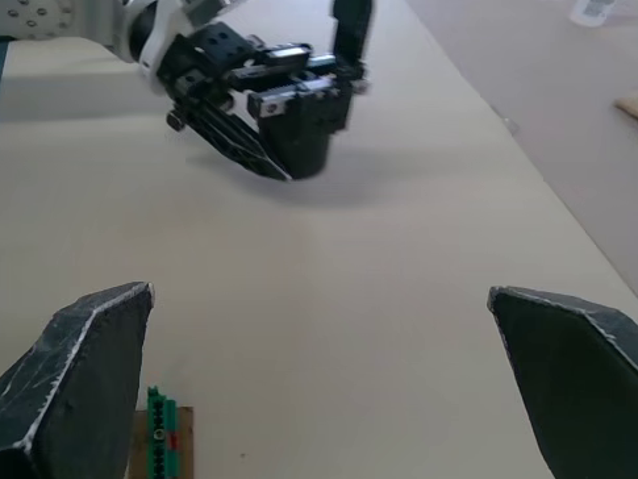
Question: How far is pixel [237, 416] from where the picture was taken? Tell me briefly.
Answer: From where the picture was taken, pixel [237, 416] is about 234 millimeters away.

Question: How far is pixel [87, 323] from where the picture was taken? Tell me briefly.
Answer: From where the picture was taken, pixel [87, 323] is about 73 millimeters away.

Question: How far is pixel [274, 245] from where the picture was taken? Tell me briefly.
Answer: From where the picture was taken, pixel [274, 245] is about 308 millimeters away.

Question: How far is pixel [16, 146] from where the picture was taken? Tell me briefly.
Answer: From where the picture was taken, pixel [16, 146] is about 333 millimeters away.

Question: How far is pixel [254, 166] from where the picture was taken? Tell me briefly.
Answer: From where the picture was taken, pixel [254, 166] is about 326 millimeters away.

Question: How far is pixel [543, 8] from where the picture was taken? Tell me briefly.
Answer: From where the picture was taken, pixel [543, 8] is about 602 millimeters away.

